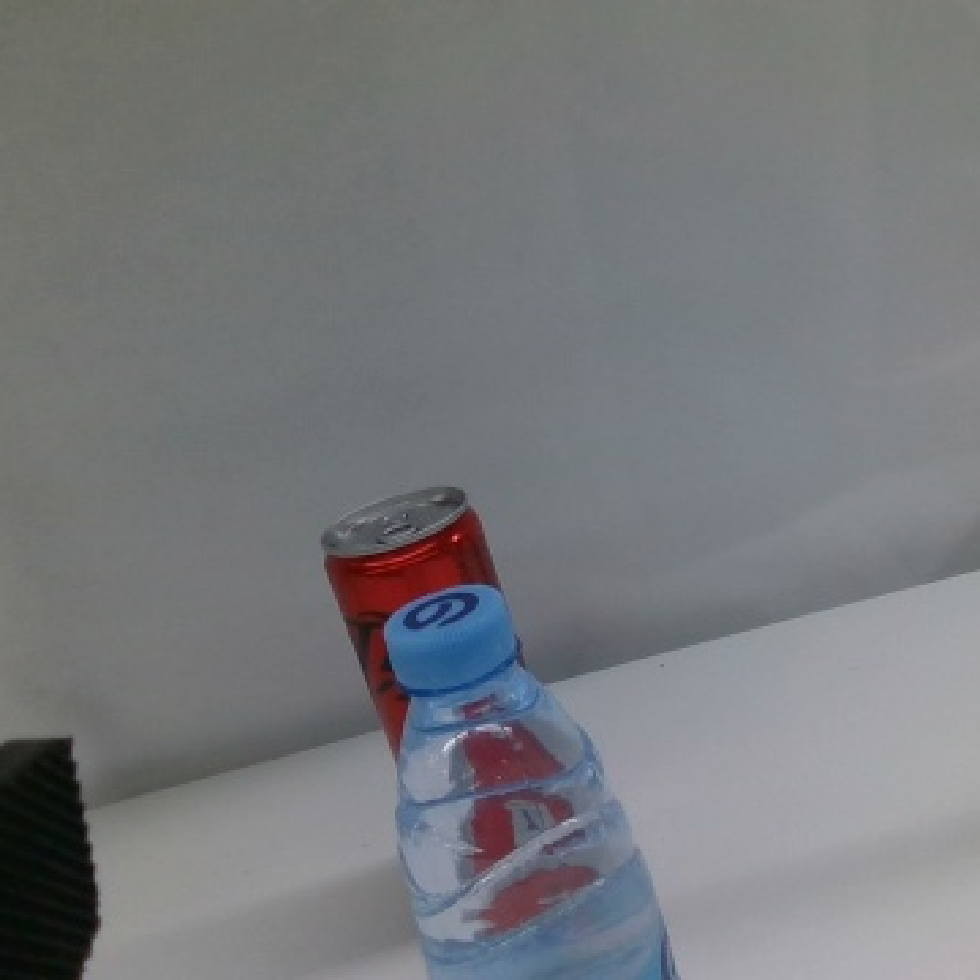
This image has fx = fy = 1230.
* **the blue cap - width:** 0.030 m.
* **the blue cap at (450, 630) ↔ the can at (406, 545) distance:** 0.125 m.
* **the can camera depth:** 0.415 m.
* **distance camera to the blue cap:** 0.293 m.
